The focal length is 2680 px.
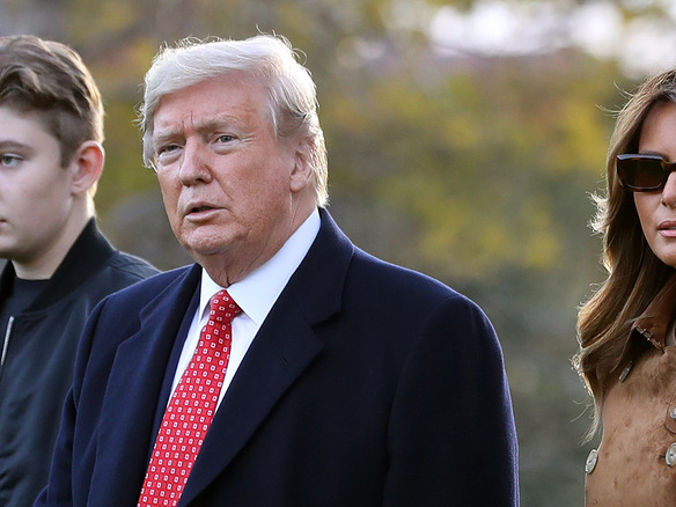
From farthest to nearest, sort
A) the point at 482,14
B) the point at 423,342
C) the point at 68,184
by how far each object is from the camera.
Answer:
the point at 482,14, the point at 68,184, the point at 423,342

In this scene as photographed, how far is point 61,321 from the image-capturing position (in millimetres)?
7905

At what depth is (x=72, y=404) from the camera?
716 cm

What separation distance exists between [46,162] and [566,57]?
1757cm

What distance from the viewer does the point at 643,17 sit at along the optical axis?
25275 millimetres

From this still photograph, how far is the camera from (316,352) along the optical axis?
20.3 feet

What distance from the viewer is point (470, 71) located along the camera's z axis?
25194mm

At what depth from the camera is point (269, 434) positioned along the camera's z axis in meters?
6.03

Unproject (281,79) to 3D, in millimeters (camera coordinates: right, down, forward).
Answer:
(-137, -424, 6513)

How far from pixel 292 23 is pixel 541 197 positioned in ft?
10.1

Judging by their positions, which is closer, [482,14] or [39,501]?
[39,501]

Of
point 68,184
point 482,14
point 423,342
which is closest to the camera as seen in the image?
point 423,342

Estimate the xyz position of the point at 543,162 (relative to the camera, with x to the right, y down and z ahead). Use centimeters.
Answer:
(190, -84, 2474)

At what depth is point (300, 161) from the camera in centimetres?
660

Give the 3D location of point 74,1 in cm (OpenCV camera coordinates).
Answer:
(-244, -233, 2479)

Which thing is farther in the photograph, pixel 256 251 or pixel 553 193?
pixel 553 193

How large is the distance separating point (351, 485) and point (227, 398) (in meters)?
0.39

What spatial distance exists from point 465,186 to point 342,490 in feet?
62.4

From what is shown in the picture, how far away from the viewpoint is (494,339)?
629 cm

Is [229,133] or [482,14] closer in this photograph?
[229,133]

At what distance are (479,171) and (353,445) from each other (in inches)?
765

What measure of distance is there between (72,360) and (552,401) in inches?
688

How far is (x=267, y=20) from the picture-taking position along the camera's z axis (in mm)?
23834
